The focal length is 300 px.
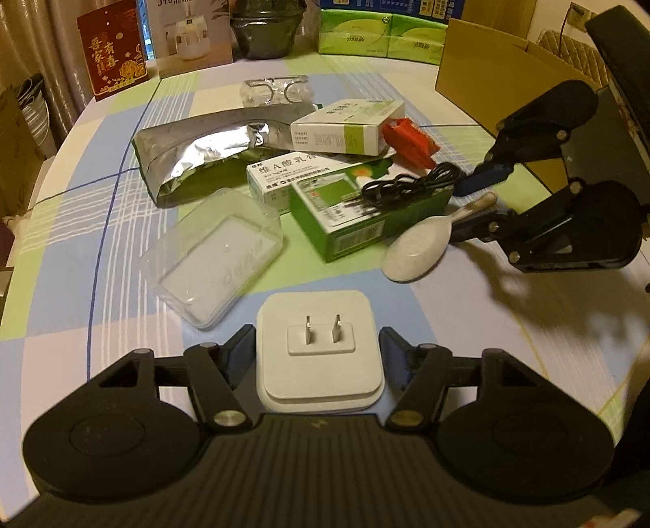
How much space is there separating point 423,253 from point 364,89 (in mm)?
292

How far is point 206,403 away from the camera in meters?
0.07

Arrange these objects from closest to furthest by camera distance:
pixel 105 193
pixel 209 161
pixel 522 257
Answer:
pixel 522 257 → pixel 209 161 → pixel 105 193

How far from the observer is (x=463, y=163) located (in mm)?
282

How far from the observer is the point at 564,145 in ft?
0.41

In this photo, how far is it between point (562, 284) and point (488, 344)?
107 mm

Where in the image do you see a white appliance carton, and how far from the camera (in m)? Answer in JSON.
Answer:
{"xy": [190, 36], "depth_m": 0.358}

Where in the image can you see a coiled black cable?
[410, 182]

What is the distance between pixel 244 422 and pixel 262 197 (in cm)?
17.6

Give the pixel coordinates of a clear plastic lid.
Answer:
[215, 252]

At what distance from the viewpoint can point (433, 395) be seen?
6.8 cm

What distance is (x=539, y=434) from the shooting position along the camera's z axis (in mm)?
44

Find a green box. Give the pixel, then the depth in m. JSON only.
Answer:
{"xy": [353, 215], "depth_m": 0.188}

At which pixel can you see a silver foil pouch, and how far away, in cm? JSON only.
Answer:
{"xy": [202, 159], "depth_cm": 21.2}

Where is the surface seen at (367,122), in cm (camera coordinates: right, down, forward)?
(3.6, -10.2, 20.8)

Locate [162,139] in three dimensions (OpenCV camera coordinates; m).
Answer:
(-0.133, -0.101, 0.219)

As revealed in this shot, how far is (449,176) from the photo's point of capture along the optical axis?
20.6cm

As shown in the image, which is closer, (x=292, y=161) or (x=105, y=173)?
(x=292, y=161)

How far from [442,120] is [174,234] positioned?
1.104 feet

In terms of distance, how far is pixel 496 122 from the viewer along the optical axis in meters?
0.31

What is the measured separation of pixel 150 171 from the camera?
0.702 ft

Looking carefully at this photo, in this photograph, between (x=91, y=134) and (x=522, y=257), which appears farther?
(x=91, y=134)

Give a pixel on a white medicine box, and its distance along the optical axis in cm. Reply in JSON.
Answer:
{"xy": [280, 178], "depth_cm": 21.3}
